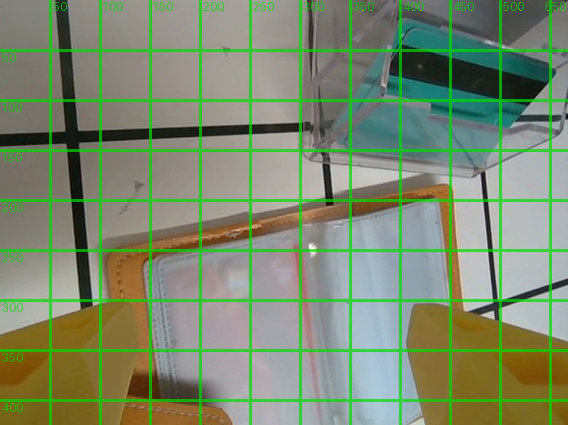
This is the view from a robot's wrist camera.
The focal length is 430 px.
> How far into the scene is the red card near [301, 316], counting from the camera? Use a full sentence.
In camera coordinates, the red card near [301, 316] has a depth of 168 mm.
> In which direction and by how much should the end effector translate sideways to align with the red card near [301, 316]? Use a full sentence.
I need to move sideways to line up with the red card near [301, 316], and the move is 12 mm to the right.
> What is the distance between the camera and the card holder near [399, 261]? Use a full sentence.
The camera sees the card holder near [399, 261] at a depth of 186 mm.
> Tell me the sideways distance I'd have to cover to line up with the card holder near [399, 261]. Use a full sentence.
The lateral offset of the card holder near [399, 261] from the gripper fingertips is 56 mm to the right.
